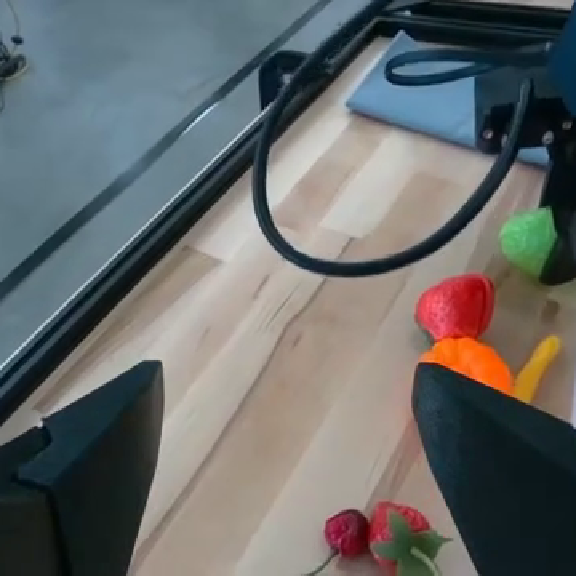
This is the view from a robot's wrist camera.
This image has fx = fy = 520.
1. How far does the TCP still need to travel forward to reach the level of the red strawberry at (456, 301)? No need to be exact.
20 cm.
2. lateral offset of the red strawberry at (456, 301) from the gripper fingers? No need to be exact.
12 cm to the right.
